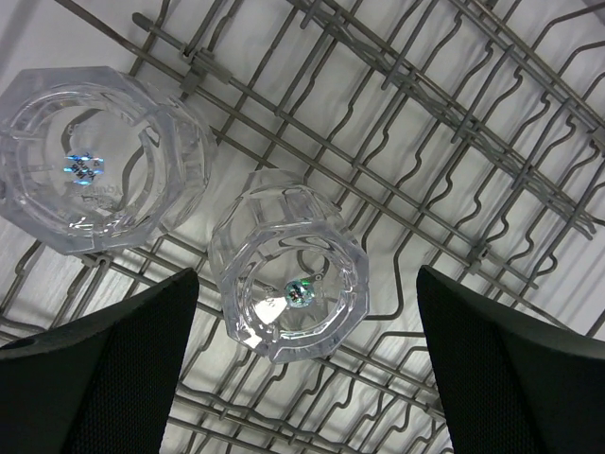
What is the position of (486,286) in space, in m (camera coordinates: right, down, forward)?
(0.140, 0.045, 0.289)

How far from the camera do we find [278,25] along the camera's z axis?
214 millimetres

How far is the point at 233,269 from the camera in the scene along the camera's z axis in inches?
5.86

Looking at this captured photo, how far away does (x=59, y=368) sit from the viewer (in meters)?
0.066

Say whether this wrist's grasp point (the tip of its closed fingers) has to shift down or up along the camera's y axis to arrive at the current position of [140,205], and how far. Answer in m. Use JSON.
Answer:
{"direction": "up", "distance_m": 0.027}

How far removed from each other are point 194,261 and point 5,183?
124 millimetres

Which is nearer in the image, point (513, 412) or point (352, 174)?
point (513, 412)

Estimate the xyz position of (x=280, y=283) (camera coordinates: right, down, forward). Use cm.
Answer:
(-1.9, 3.7, 25.1)

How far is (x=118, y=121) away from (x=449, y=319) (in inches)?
5.01

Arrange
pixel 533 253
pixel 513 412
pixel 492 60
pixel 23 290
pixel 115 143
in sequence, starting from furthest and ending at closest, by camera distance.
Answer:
pixel 533 253, pixel 492 60, pixel 23 290, pixel 115 143, pixel 513 412

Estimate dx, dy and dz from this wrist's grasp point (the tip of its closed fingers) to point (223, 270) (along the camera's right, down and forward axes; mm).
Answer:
(-33, -1, 2)

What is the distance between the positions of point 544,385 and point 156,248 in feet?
0.692

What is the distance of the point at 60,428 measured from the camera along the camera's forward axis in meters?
0.068

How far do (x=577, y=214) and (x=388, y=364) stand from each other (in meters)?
0.188

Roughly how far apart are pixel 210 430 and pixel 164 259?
0.427 feet

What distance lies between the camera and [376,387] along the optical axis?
285 mm

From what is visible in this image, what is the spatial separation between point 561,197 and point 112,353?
314mm

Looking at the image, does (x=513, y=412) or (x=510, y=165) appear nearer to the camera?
(x=513, y=412)

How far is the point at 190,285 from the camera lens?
0.138 meters

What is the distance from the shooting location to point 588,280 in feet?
1.017

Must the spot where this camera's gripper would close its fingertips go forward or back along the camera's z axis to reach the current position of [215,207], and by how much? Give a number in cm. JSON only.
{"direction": "forward", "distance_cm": 8.1}

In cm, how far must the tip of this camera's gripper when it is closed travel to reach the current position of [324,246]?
1.5

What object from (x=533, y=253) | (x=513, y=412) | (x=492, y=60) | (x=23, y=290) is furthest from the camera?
(x=533, y=253)

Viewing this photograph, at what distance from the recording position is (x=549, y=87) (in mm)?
253

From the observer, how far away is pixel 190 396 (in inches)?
10.12

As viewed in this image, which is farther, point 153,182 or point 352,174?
point 352,174

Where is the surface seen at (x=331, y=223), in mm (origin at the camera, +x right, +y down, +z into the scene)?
(10, -2, 154)
